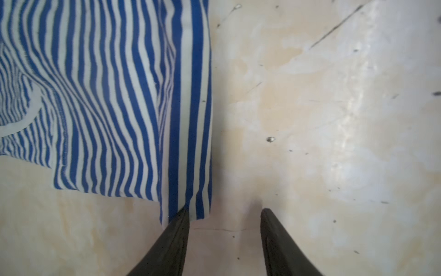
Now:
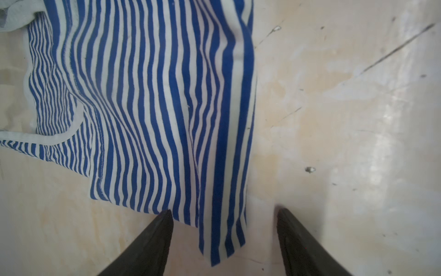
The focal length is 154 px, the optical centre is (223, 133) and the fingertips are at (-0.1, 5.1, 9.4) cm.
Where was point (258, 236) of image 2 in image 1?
[228, 207]
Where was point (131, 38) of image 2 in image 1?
[90, 12]
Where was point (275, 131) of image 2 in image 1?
[239, 105]
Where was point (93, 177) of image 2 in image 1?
[56, 166]
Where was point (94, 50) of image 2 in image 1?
[48, 24]
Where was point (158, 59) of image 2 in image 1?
[120, 34]
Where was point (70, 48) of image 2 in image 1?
[18, 21]
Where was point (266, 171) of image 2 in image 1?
[233, 144]
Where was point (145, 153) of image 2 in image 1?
[113, 135]
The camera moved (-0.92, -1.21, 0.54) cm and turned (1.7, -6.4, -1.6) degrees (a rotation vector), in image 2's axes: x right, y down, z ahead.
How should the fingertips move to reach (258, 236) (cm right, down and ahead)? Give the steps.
Same point in image 1: (228, 207)
Lens distortion: small
With the camera's turn undone = (228, 207) rotated by (-1.7, 6.4, 1.6) degrees = (243, 214)
Disparity in y = 214 - 236 = -22 px
Pixels from centre = 214 - 133 = 81 px
Depth = (focal length × move down - pixels from centre × move ahead) / disparity = (154 × (-1.21) - 81 × 0.54) / (-22) = (-186.34 - 43.74) / (-22) = -230.08 / (-22) = 10.5 cm
Right of the camera ≈ 2.4 cm
Down from the camera ≈ 6.5 cm
From the fingertips = (right, down, depth) - fingertips = (2.4, 6.5, 10.5) - (-0.1, 5.1, 9.4) = (2.5, 1.4, 1.1) cm
Between the fingers? maybe
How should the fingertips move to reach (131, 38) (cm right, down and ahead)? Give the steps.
Same point in image 1: (90, 12)
Lens distortion: small, but non-square pixels can throw off triangulation
Estimated depth ≈ 11.9 cm
Right of the camera ≈ -7.1 cm
Down from the camera ≈ -6.8 cm
From the fingertips = (right, down, depth) - fingertips = (-7.1, -6.8, 11.9) - (-0.1, 5.1, 9.4) = (-7.0, -11.9, 2.5) cm
Between the fingers? no
